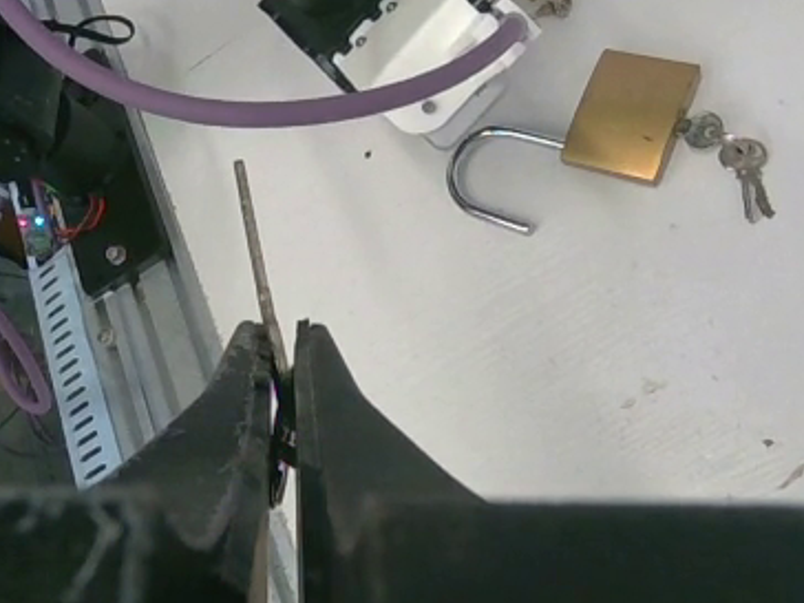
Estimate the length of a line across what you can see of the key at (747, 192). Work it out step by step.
Real size: about 4.1 cm
Endpoints: (742, 141), (751, 222)
Size in pixels = sqrt((751 - 742)^2 + (222 - 141)^2) = 81 px
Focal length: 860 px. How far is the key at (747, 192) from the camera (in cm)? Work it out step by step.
Depth = focal length * real size / size in pixels = 860 * 4.1 / 81 = 43.5 cm
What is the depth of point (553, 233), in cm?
45.5
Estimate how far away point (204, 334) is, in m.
0.538
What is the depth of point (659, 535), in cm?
3.4
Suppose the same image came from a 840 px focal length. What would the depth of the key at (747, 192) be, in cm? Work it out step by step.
Depth = focal length * real size / size in pixels = 840 * 4.1 / 81 = 42.5 cm
